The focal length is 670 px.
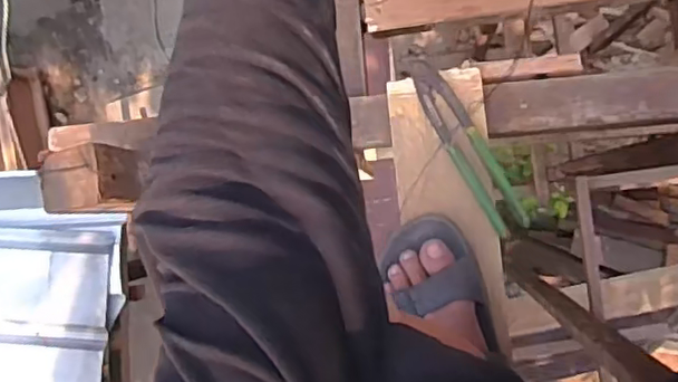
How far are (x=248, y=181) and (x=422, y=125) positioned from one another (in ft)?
1.498

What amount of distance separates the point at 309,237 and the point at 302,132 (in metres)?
0.046

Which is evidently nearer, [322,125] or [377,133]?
[322,125]

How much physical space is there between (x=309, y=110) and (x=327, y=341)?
0.330 ft

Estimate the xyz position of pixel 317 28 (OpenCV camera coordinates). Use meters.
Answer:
(-0.010, -0.076, 0.312)

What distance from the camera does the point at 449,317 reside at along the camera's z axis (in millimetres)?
647

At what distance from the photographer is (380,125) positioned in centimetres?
72.6

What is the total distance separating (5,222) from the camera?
1.889m

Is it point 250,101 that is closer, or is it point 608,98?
point 250,101

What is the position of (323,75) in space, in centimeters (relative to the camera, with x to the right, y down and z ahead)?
(-0.7, -5.3, 30.6)

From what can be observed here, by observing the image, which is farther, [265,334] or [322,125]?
[322,125]

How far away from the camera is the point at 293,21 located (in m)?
0.298

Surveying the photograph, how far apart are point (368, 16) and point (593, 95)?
0.286 m

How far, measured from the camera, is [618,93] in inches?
27.26

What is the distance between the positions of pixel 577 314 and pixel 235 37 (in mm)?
1592

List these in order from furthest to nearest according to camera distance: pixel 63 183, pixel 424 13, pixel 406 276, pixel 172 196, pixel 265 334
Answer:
pixel 424 13, pixel 406 276, pixel 63 183, pixel 172 196, pixel 265 334

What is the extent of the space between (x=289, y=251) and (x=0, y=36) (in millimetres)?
2263

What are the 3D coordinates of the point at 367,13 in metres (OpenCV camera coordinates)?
(0.035, -0.218, 0.820)

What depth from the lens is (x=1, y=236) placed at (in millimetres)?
1899

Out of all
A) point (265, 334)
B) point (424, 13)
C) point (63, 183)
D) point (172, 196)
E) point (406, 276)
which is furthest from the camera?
point (424, 13)

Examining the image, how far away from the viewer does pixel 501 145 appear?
269.9 cm

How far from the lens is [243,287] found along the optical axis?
9.98 inches

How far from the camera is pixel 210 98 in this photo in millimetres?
276
